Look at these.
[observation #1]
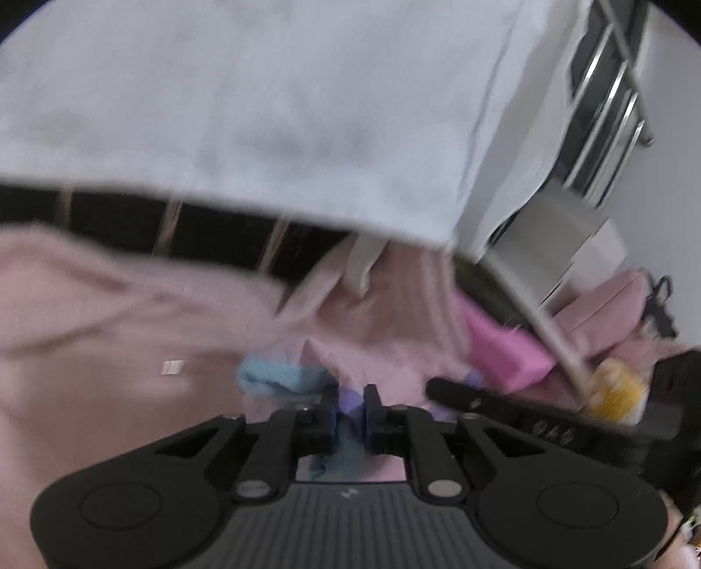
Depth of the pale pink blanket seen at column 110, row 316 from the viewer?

The camera is 22.5 cm from the pale pink blanket seen at column 110, row 316.

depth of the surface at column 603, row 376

Maybe 27.4 cm.

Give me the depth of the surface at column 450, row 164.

Its depth is about 27.4 cm.

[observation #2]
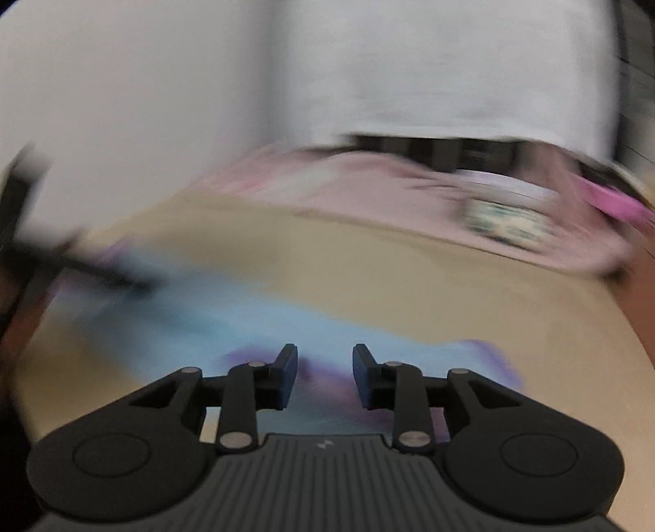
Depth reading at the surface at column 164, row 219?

It's 44.5 cm away.

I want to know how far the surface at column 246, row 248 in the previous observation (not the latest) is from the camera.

Approximately 37.4 cm.

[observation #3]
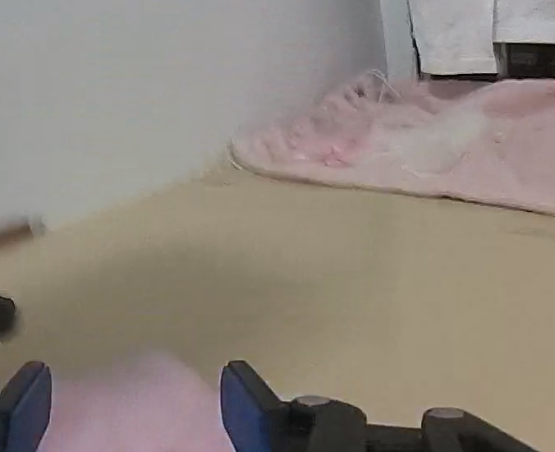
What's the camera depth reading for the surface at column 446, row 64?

About 82.7 cm from the camera.

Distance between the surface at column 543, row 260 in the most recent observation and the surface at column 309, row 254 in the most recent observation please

My estimate is 18.8 cm.

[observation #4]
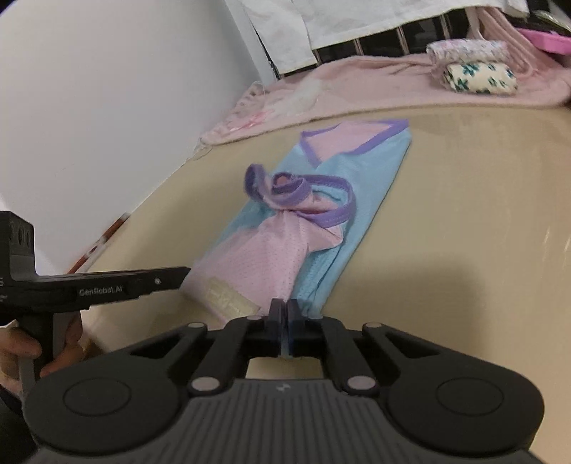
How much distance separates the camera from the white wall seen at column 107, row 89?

That's 41.1 cm.

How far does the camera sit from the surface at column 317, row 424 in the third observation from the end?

Roughly 15.9 cm.

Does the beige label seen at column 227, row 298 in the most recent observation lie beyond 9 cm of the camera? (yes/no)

Yes

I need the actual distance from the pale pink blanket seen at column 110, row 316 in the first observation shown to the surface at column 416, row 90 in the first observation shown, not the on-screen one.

Best guess: 32.9 cm.

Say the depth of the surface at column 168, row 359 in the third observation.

Roughly 34.9 cm from the viewpoint.

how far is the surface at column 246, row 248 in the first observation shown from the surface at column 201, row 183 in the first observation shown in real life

About 15.7 cm, straight-line.

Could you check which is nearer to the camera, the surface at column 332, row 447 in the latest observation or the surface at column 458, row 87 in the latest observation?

It's the surface at column 332, row 447 in the latest observation.

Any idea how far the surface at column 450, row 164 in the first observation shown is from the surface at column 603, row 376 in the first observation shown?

approx 27.8 cm

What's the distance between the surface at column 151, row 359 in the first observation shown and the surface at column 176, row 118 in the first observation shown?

About 19.5 cm, straight-line.

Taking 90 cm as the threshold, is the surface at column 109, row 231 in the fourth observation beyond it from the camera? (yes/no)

No

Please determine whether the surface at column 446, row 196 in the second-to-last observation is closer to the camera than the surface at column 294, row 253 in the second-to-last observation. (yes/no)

No

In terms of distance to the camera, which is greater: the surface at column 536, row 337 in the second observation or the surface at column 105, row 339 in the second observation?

I think the surface at column 536, row 337 in the second observation.

